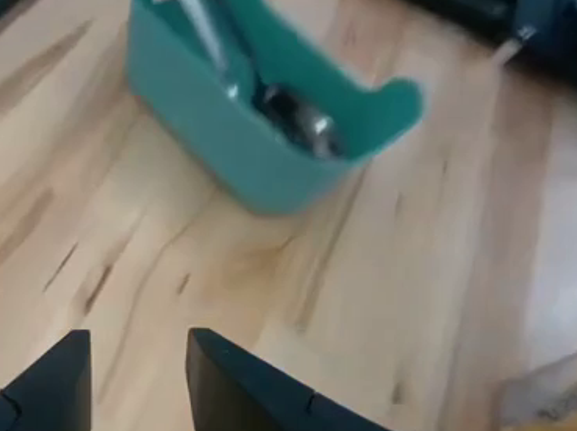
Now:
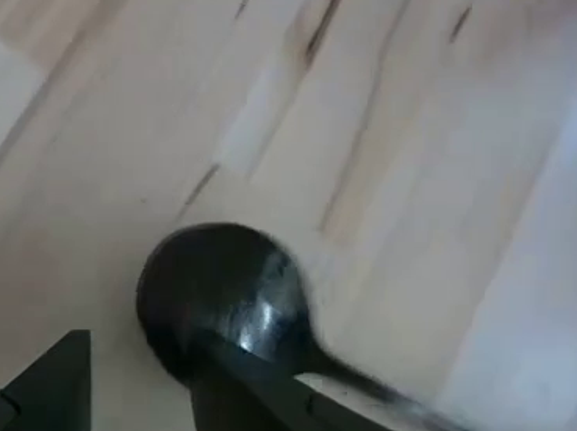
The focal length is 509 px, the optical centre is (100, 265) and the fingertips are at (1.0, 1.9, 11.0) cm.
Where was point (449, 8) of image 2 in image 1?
[176, 276]
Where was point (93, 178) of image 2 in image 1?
out of view
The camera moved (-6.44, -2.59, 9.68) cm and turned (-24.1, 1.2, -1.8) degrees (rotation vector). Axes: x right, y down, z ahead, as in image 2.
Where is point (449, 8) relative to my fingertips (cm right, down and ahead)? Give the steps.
Same point in image 1: (176, 276)
Lens distortion: small
Corrected for the turn = (176, 276) rotated by (24.1, -1.2, 1.8) degrees = (174, 53)
Disparity in x = 174 - 449 = -275 px
Pixels from centre = 174 - 100 = 74 px
Depth = (focal length * move right - pixels from centre * move ahead) / disparity = (509 * (-6.44) - 74 * 9.68) / (-275) = (-3277.96 - 716.32) / (-275) = -3994.28 / (-275) = 14.5 cm
Right of the camera ~ 10.1 cm
Down from the camera ~ -7.5 cm
Offset = (right, down, depth) - fingertips = (10.1, -7.5, 14.5) - (1.0, 1.9, 11.0) = (9.1, -9.4, 3.5) cm
If I closed now, would that point be between the fingertips? no
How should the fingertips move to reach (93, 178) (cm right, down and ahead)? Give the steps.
Same point in image 1: out of view, so can't triangulate
Estimated depth ~ 11.7 cm
Right of the camera = (x - centre x) * depth / focal length = (93 - 100) * 11.7 / 509 = -0.2 cm
Down from the camera = (y - centre y) * depth / focal length = (178 - 265) * 11.7 / 509 = -2.0 cm
Offset = (right, down, depth) - fingertips = (-0.2, -2.0, 11.7) - (1.0, 1.9, 11.0) = (-1.2, -3.9, 0.7) cm
If I closed now, would that point be between the fingertips? no
